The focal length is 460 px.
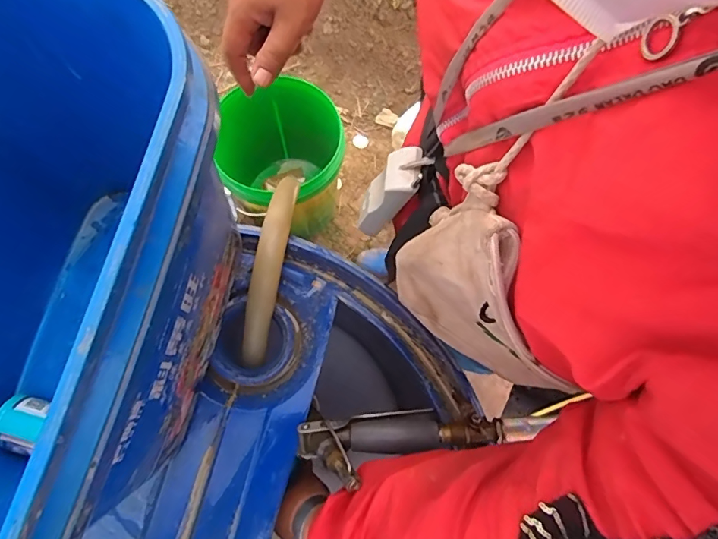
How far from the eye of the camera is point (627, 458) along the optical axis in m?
0.184

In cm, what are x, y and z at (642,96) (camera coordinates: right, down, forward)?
(9.9, -6.0, 16.0)

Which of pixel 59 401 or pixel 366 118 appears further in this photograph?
pixel 366 118

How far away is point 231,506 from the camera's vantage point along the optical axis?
0.426m

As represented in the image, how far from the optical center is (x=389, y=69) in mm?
1639

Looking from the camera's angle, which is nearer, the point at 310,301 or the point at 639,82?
the point at 639,82

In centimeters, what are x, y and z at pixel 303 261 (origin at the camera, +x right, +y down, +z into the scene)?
(-5.8, -0.8, 48.0)

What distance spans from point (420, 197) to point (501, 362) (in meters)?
0.151

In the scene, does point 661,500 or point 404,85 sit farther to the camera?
point 404,85

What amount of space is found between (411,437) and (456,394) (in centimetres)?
6.2

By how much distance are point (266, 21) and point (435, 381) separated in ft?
1.166

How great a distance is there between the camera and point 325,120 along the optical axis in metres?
1.044

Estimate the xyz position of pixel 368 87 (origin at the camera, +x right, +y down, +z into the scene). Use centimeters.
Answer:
(3.4, -65.1, 164.3)

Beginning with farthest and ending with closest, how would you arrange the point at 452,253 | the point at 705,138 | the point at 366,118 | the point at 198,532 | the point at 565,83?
the point at 366,118, the point at 198,532, the point at 452,253, the point at 565,83, the point at 705,138

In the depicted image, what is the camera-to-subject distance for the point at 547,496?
212mm

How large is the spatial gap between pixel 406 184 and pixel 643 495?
264mm

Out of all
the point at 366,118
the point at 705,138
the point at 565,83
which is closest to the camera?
the point at 705,138

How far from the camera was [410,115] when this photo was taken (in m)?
1.316

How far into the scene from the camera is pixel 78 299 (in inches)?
17.22

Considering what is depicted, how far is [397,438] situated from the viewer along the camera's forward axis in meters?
0.427

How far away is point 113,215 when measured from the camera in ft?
1.493

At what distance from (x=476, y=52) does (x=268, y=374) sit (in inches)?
13.17

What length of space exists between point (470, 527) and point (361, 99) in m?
1.566
